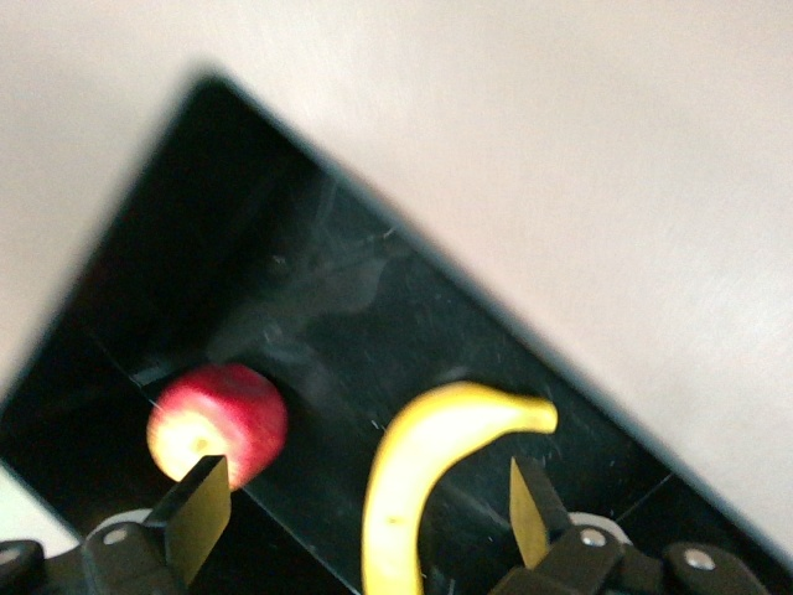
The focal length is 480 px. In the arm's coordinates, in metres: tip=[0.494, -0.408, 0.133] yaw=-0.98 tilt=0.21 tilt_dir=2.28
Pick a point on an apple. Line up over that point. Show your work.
Apple: at (218, 409)
Where the gripper would land: (430, 376)
Error right in the image ≈ -0.111 m
Error up in the image ≈ -0.007 m
Image right, in the arm's axes = (cos(yaw), sin(yaw)) = (cos(-0.98), sin(-0.98)) = (0.557, -0.830)
Image up, in the arm's axes = (-sin(yaw), cos(yaw)) = (0.830, 0.557)
Move = error right · image right + error up · image up = -0.111 · (0.557, -0.830) + (-0.007) · (0.830, 0.557) = (-0.068, 0.088) m
Goal = tip + move = (0.494, -0.408) + (-0.068, 0.088) = (0.426, -0.320) m
Distance to move = √((-0.068)² + 0.088²) = 0.111 m
Lined up before moving (within 0.02 m)? 0.111 ≥ 0.02, so no
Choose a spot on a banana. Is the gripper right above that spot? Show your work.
Banana: at (455, 418)
Where the gripper would land: (430, 376)
Error right in the image ≈ 0.019 m
Error up in the image ≈ -0.013 m
Image right, in the arm's axes = (cos(yaw), sin(yaw)) = (cos(-0.98), sin(-0.98)) = (0.557, -0.830)
Image up, in the arm's axes = (-sin(yaw), cos(yaw)) = (0.830, 0.557)
Move = error right · image right + error up · image up = 0.019 · (0.557, -0.830) + (-0.013) · (0.830, 0.557) = (0.000, -0.023) m
Goal = tip + move = (0.494, -0.408) + (0.000, -0.023) = (0.494, -0.431) m
Distance to move = √(0.000² + (-0.023)²) = 0.023 m
Lined up (within 0.02 m)? 0.023 ≥ 0.02, so no
